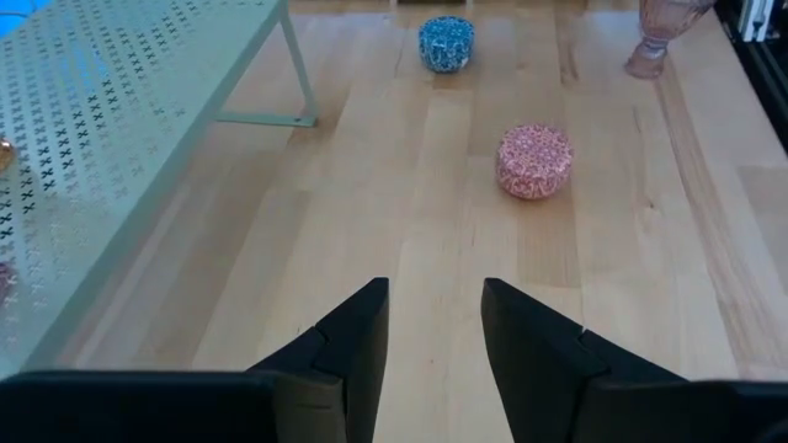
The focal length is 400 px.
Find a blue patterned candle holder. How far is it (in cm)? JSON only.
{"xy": [447, 31], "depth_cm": 45.0}
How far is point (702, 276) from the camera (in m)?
0.30
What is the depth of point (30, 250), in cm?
19.9
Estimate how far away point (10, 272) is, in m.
0.19
